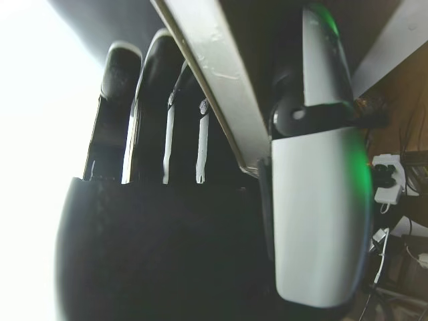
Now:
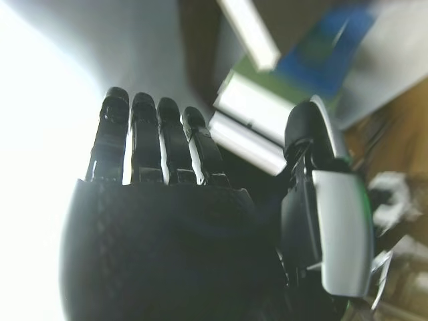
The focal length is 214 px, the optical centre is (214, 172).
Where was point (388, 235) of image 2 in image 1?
[388, 214]
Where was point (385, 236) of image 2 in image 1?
[384, 218]
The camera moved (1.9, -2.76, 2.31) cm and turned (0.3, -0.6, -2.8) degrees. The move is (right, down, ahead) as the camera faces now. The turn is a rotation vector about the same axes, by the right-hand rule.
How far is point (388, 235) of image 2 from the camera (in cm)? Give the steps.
Same point in image 1: (388, 214)
Lens distortion: too large to triangulate
Depth by eye ≈ 80.6 cm
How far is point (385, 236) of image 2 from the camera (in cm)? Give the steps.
Same point in image 1: (384, 218)
Lens distortion: too large to triangulate
Depth by eye ≈ 81.8 cm
